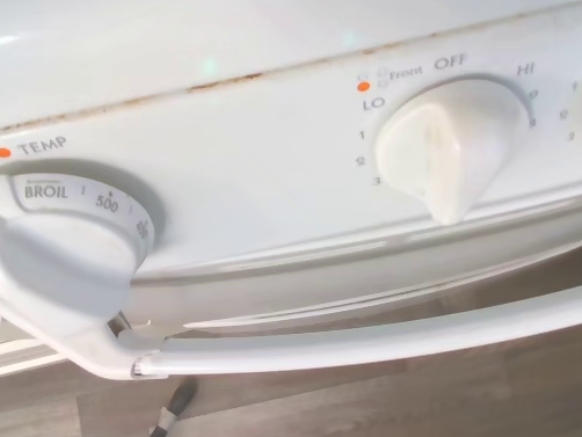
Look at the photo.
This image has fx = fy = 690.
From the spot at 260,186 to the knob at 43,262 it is 7.2 centimetres.
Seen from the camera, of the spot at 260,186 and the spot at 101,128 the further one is the spot at 260,186.
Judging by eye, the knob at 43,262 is 20.9 centimetres from the camera.
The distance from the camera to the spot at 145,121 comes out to 20.3 centimetres.
